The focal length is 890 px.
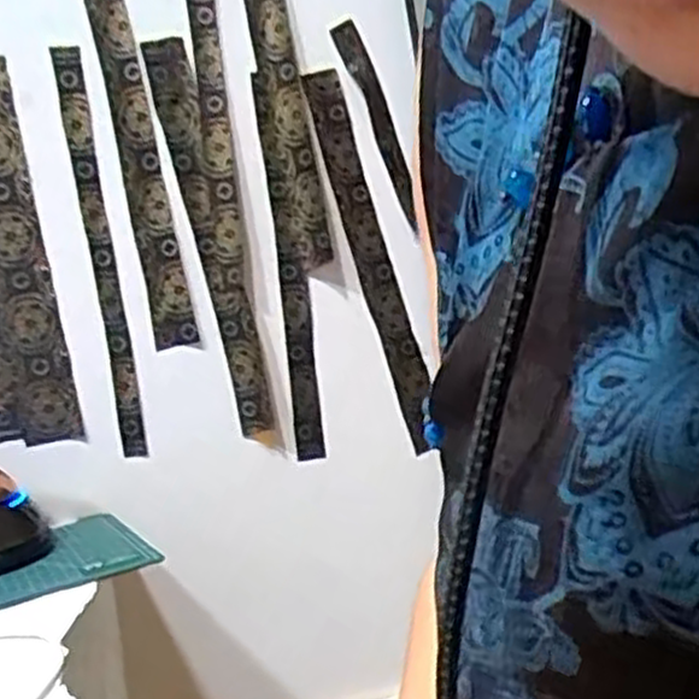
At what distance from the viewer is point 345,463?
1076mm

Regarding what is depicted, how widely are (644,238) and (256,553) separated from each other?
36.49 inches

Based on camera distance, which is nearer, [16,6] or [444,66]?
[444,66]

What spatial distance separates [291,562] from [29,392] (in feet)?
1.18

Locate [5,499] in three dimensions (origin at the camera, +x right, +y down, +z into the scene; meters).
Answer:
(-0.335, 0.146, 0.844)

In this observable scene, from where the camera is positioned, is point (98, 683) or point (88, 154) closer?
point (98, 683)

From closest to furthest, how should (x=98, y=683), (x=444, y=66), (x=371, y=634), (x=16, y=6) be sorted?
(x=444, y=66) → (x=98, y=683) → (x=16, y=6) → (x=371, y=634)

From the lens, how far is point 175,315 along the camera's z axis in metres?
1.00

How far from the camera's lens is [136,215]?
99.1 centimetres

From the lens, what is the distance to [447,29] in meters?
0.27

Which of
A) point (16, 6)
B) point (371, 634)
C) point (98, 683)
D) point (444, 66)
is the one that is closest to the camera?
point (444, 66)

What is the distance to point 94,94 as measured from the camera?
3.234ft

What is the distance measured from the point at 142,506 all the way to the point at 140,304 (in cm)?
22.8

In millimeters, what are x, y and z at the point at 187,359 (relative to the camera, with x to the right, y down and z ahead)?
(-184, 12, 1005)

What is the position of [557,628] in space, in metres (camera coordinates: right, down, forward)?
(0.040, 0.053, 0.168)

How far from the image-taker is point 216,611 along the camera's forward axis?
1.01 meters

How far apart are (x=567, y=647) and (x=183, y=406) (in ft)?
2.86

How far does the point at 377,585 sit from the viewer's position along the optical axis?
107.7 cm

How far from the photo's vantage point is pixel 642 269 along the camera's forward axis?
15.7cm

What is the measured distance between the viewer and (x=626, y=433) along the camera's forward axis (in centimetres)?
15.1

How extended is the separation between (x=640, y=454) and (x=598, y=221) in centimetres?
5.3

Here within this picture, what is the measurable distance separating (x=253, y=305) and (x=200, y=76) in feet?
0.86
